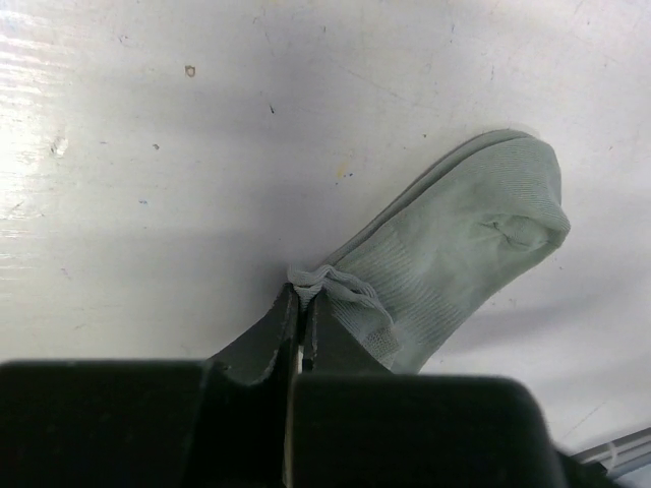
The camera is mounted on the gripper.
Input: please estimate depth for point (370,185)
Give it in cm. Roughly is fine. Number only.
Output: 15
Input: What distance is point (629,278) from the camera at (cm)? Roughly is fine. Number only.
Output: 26
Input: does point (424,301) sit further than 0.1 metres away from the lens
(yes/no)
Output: Yes.
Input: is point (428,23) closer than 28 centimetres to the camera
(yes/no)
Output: Yes.
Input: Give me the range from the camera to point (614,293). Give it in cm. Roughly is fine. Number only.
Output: 27
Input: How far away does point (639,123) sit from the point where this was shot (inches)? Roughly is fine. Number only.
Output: 8
